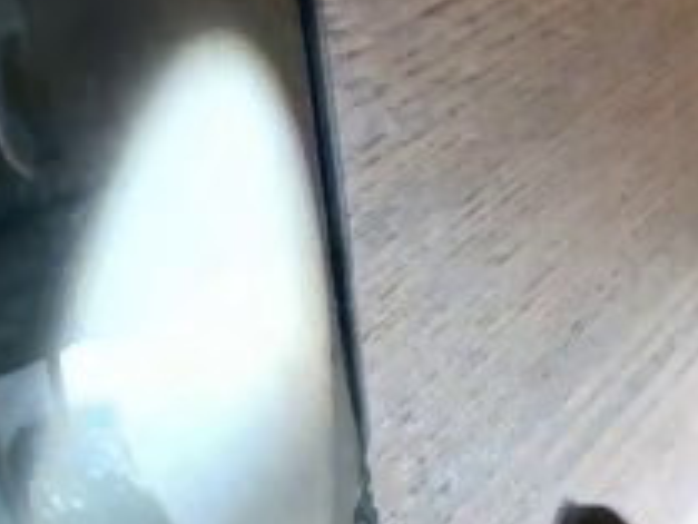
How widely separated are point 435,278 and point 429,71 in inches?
0.97

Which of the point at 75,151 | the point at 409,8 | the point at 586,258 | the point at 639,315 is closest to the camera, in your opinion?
the point at 75,151

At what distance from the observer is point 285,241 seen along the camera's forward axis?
0.09 m

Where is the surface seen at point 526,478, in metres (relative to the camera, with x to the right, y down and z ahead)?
(0.026, 0.031, 0.158)

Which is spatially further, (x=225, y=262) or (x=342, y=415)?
(x=342, y=415)

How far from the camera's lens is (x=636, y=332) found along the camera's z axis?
17.6cm

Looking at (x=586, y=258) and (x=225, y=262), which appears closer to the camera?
(x=225, y=262)

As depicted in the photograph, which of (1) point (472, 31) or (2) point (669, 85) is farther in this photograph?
(2) point (669, 85)

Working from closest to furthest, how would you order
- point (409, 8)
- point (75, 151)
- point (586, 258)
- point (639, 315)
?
point (75, 151), point (409, 8), point (586, 258), point (639, 315)

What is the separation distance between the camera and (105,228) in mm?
75

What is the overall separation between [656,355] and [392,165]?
103 millimetres

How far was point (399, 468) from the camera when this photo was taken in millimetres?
125

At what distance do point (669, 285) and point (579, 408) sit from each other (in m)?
0.03

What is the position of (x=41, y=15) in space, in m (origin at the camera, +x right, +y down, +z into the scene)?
(-0.018, -0.014, 0.063)

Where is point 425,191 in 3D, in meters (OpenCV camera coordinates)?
(0.008, -0.007, 0.109)

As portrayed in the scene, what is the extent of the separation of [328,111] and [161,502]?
35mm

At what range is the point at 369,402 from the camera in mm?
114

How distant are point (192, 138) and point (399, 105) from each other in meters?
0.03

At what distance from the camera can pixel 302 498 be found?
0.356 ft

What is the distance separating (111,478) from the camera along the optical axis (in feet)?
0.27

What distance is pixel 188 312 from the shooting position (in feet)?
0.28

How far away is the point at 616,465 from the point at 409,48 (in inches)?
4.65

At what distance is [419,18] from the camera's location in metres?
0.10
